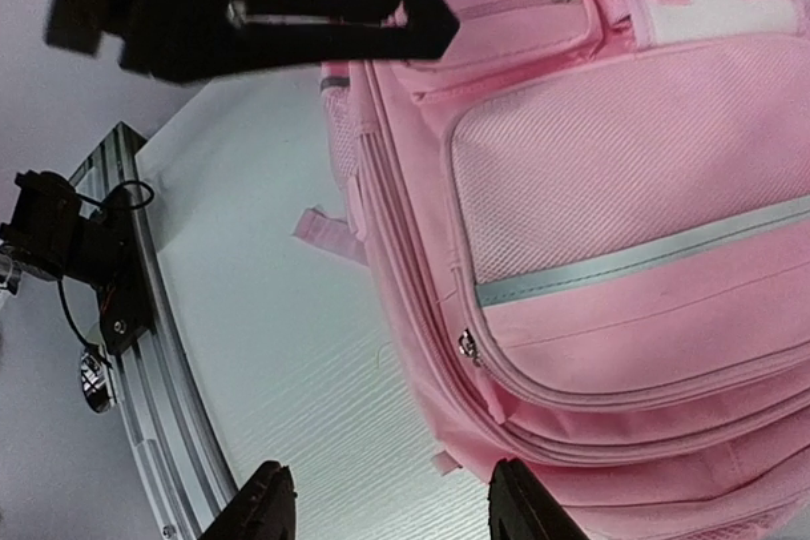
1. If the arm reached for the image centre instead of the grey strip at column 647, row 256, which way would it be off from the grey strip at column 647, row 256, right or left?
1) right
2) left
2)
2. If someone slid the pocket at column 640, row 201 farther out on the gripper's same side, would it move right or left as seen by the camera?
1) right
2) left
1)
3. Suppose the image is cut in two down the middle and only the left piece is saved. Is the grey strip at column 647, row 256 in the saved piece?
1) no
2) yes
1)
